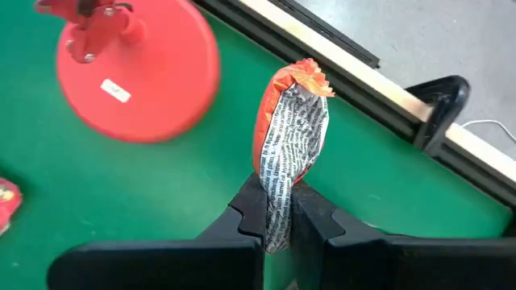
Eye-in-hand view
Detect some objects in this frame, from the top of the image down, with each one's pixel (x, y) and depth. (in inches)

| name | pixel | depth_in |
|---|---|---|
| red desk lamp | [140, 71] | 9.1 |
| black plastic clamp | [447, 96] | 9.6 |
| red snack packet | [293, 118] | 3.5 |

